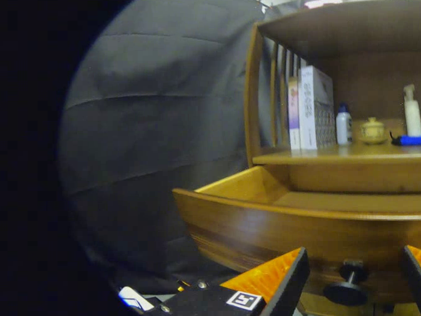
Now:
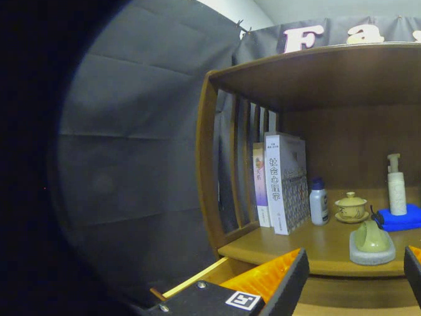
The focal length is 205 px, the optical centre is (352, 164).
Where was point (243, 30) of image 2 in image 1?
[264, 6]
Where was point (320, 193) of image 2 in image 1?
[345, 116]
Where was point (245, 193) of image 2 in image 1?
[280, 119]
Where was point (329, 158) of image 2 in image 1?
[353, 96]
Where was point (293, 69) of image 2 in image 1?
[323, 17]
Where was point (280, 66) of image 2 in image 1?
[313, 15]
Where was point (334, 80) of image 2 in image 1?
[355, 27]
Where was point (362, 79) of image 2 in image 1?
[378, 26]
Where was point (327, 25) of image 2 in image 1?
out of view
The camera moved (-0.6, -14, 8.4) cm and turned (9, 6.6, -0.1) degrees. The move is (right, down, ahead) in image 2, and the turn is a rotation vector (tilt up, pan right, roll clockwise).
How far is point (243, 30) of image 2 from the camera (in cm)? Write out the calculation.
In image 1: (264, 6)
Lens distortion: too large to triangulate
Estimated depth: about 103.9 cm
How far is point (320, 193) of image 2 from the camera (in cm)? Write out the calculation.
In image 1: (345, 116)
Lens distortion: too large to triangulate
Estimated depth: about 47.8 cm
